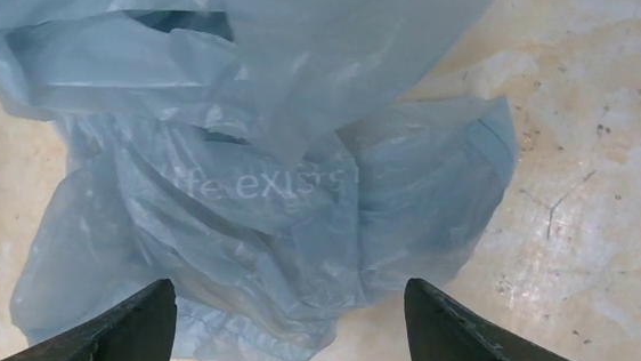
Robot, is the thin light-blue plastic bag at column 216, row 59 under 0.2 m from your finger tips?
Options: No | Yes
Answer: Yes
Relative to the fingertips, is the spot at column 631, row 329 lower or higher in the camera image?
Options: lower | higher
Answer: lower
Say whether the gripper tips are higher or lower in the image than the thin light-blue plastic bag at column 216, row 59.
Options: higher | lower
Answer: lower
